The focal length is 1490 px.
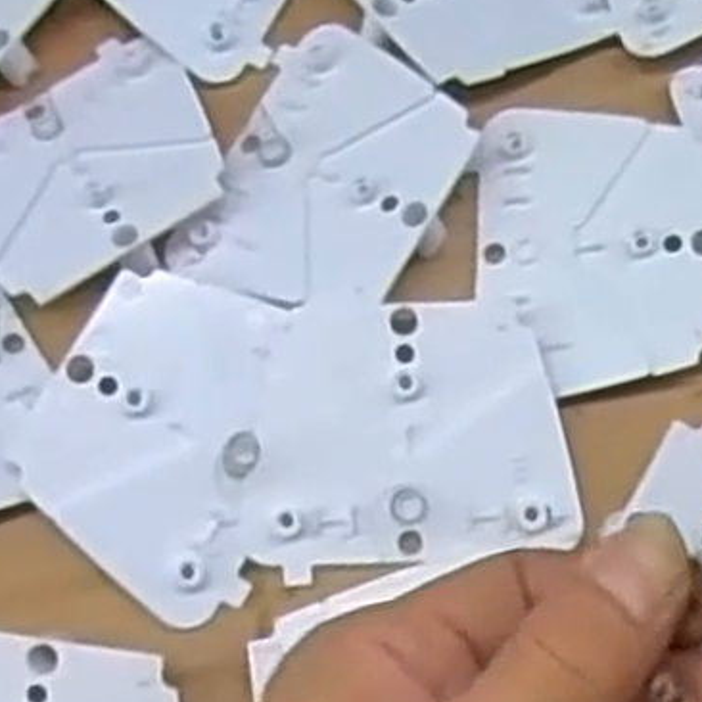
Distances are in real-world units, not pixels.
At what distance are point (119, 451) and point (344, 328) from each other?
0.065 meters

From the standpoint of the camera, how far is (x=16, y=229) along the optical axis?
398mm

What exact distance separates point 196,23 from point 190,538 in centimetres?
14.8

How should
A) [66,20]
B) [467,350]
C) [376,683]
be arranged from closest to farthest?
1. [376,683]
2. [467,350]
3. [66,20]

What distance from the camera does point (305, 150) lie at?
40.6 centimetres

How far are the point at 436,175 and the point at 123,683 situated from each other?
0.494 ft

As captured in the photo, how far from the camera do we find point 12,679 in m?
0.355

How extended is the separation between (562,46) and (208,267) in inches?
4.60

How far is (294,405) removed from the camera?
381 millimetres

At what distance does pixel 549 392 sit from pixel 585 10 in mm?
115

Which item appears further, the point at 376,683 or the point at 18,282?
the point at 18,282

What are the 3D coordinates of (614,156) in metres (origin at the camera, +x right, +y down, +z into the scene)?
(0.071, -0.052, 0.397)

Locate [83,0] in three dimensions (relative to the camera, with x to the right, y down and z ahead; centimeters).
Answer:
(-7.7, -10.1, 42.5)

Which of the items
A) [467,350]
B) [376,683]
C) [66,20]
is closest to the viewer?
[376,683]

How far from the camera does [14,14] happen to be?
41.4 cm

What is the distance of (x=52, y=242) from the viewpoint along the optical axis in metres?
0.394

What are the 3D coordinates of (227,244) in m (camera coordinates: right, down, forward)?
(-0.033, -0.029, 0.398)

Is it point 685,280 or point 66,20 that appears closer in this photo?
point 685,280

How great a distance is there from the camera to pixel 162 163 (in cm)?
40.2

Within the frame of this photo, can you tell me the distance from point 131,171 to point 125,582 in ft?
0.362

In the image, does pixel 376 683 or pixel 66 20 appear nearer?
pixel 376 683

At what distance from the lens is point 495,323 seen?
37.9cm

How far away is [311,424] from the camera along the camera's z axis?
14.96 inches
